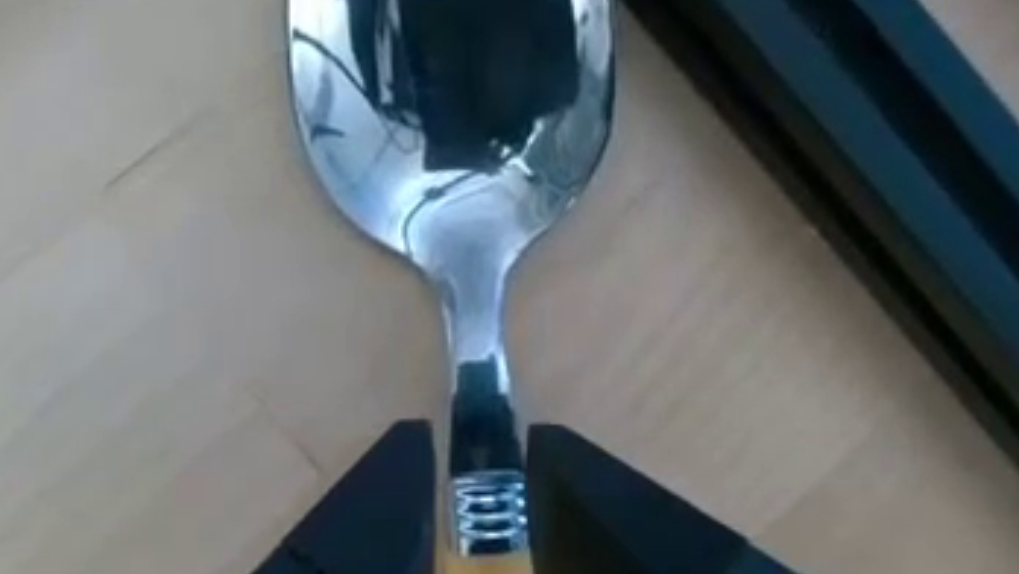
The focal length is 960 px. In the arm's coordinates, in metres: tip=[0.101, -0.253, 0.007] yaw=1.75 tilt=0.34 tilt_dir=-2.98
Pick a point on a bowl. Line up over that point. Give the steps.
Bowl: pixel (455, 33)
Going straight down, the gripper lands at: (491, 438)
Offset right in the image ≈ -0.005 m
Offset up in the image ≈ 0.052 m
Image right, in the arm's axes = (cos(yaw), sin(yaw)) = (cos(1.75), sin(1.75)) = (-0.178, 0.984)
Image up, in the arm's axes = (-sin(yaw), cos(yaw)) = (-0.984, -0.178)
Move = offset right * image right + offset up * image up = -0.005 * (-0.178, 0.984) + 0.052 * (-0.984, -0.178) = (-0.050, -0.014) m
Goal = tip + move = (0.101, -0.253) + (-0.050, -0.014) = (0.051, -0.267) m
Distance to move = sqrt((-0.050)^2 + (-0.014)^2) = 0.052 m
Already lined up (within 0.02 m)? 0.052 >= 0.02, so no
